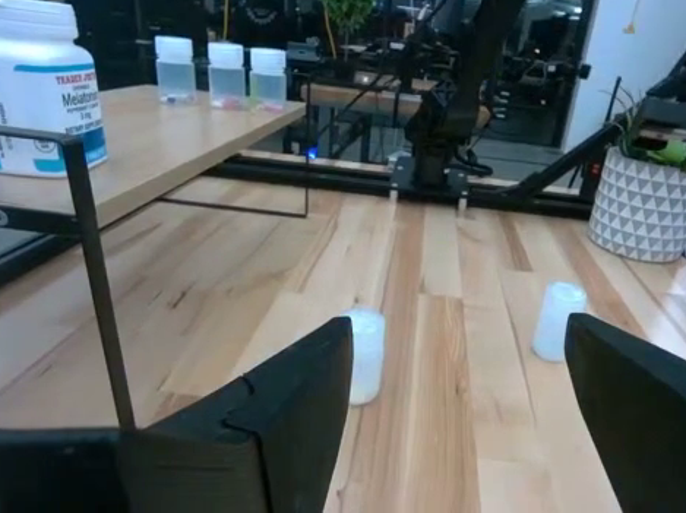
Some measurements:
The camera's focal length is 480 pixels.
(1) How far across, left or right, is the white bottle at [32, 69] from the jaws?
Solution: 19.4 centimetres left, more or less.
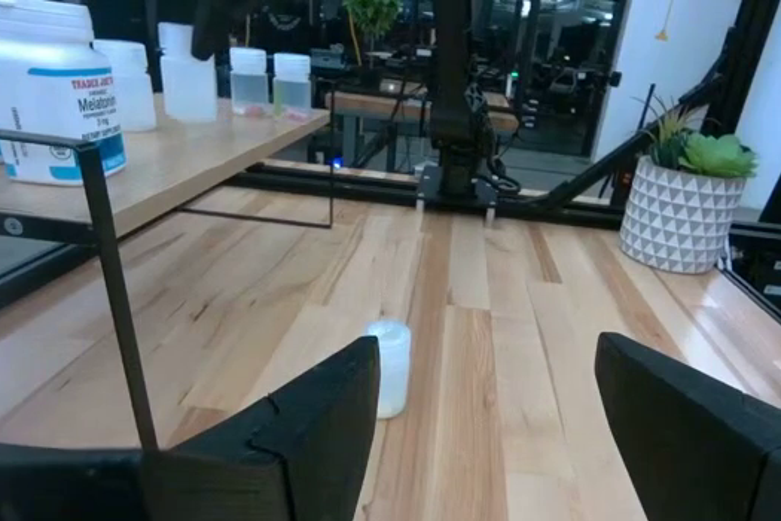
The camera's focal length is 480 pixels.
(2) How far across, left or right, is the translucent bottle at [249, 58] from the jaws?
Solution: 18.4 centimetres left, more or less.
